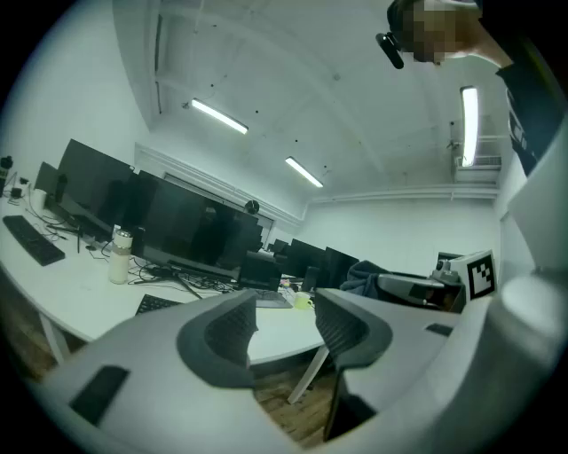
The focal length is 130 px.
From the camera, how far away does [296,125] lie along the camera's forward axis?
231.8 centimetres

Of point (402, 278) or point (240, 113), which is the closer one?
point (402, 278)

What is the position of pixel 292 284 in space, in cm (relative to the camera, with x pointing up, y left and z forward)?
(-50.3, -6.3, 110.0)

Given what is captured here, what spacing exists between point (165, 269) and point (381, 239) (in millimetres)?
3377

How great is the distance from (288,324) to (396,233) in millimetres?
2902

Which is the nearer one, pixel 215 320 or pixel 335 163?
pixel 215 320

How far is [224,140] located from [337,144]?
283.4 centimetres

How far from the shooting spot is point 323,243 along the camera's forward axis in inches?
146.99

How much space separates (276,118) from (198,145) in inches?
81.44

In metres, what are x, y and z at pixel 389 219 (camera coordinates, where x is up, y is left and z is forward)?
(0.148, -2.300, 2.530)

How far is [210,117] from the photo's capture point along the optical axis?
7.951 ft

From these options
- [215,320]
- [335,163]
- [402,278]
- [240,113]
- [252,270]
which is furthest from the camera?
[335,163]

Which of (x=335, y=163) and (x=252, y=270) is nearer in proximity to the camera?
(x=252, y=270)

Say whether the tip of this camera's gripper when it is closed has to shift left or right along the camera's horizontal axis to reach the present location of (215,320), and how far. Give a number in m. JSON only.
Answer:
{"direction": "left", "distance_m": 0.048}

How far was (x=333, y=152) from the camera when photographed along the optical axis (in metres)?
2.685

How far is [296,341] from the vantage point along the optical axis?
1.492 feet

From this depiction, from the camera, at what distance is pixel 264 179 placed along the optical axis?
12.584 ft

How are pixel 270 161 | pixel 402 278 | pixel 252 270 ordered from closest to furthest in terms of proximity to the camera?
1. pixel 402 278
2. pixel 252 270
3. pixel 270 161

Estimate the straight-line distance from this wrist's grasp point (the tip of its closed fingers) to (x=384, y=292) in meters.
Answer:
0.158

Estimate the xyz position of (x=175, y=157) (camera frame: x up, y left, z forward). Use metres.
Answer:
(1.655, 2.634, 2.469)

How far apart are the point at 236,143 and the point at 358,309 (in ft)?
13.315

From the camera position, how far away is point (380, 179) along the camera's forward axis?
2811 mm

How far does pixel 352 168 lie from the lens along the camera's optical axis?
9.421 ft

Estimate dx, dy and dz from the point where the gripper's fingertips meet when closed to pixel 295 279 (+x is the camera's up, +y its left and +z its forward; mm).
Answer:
(-477, -99, 1153)

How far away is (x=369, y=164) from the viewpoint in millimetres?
2560

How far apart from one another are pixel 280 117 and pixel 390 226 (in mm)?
3209

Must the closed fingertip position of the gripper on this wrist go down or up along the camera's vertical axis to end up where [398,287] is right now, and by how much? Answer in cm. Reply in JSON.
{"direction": "down", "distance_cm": 3.3}
